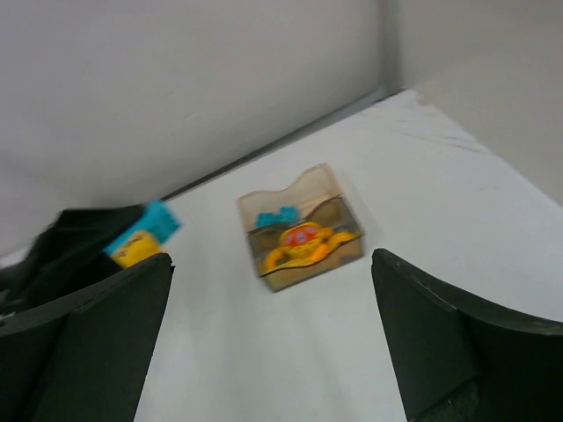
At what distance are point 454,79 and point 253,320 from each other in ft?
1.698

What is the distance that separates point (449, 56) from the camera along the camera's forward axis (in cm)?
57.3

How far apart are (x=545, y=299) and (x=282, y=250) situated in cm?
35.7

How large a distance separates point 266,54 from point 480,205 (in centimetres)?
47.2

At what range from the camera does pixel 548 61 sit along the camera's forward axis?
40.6 cm

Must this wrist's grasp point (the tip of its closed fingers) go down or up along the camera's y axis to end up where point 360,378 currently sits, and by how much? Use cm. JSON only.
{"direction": "down", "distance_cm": 18.6}

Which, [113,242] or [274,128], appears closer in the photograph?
[113,242]

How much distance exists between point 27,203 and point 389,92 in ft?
2.755

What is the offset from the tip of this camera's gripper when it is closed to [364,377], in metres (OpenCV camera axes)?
(0.106, 0.185, 0.280)

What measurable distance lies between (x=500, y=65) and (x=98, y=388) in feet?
1.898

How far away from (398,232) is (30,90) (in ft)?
2.087

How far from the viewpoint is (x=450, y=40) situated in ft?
1.810

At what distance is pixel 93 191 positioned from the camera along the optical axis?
2.429ft

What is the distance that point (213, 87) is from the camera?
681 millimetres

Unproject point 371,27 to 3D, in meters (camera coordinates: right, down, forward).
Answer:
(0.186, -0.391, 0.724)

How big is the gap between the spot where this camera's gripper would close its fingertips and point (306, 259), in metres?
0.375

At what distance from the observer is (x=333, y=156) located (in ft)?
2.214

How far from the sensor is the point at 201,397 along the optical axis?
467 millimetres

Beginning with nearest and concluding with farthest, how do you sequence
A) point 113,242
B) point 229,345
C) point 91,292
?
point 91,292 → point 113,242 → point 229,345

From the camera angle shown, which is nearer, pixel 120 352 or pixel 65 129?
pixel 120 352

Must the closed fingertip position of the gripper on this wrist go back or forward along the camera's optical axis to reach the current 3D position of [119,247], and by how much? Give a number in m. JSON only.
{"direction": "forward", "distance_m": 0.152}

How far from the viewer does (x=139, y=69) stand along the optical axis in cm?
60.5

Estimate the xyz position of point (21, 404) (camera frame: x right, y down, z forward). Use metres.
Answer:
(-0.051, 0.037, 0.066)

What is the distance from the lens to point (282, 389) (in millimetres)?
446

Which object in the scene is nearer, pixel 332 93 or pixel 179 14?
pixel 179 14

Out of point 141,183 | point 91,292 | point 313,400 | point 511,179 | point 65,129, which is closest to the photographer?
point 91,292

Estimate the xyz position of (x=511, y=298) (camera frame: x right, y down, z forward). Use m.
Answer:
(0.290, 0.108, 0.437)
